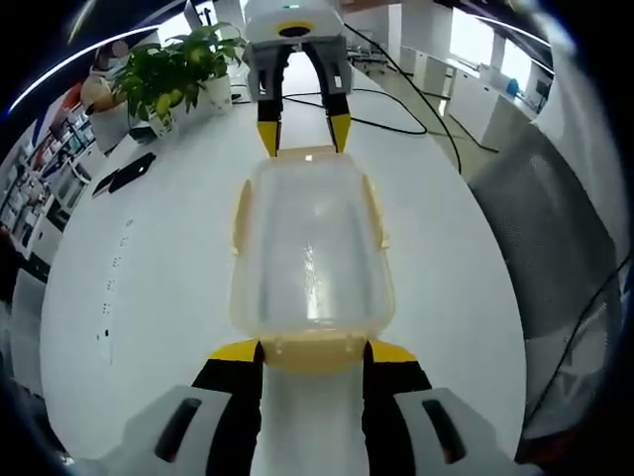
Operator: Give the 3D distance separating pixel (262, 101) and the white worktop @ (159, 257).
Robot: ~24 cm
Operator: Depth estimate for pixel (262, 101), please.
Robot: ~16 cm
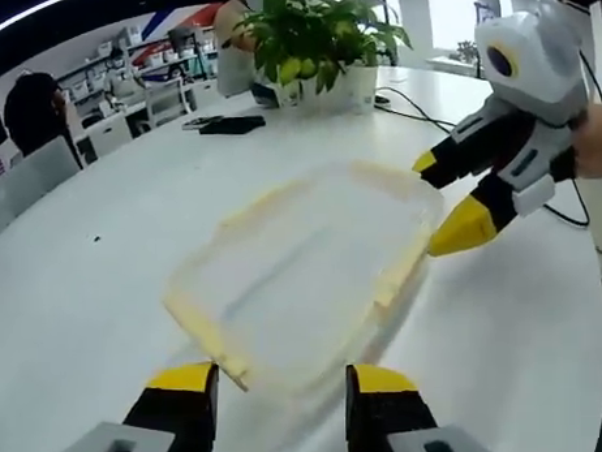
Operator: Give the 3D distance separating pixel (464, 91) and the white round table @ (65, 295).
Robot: ~125 cm
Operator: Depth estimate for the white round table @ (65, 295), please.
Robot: ~23 cm
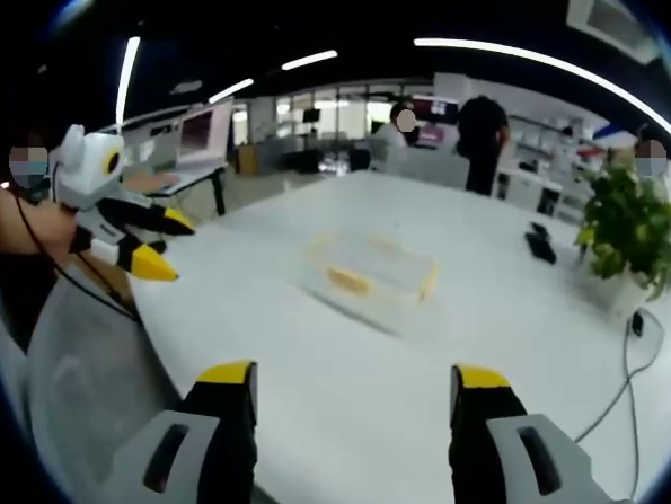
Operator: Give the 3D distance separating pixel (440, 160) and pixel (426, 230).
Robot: ~72 cm
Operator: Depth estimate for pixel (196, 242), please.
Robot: ~55 cm
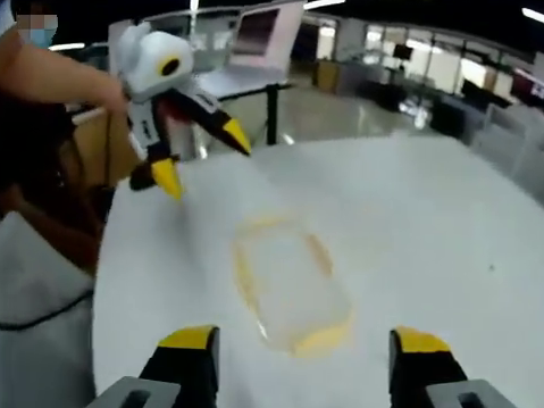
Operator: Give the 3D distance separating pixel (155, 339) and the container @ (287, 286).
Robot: ~17 cm
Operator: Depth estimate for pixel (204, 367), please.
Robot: ~7 cm
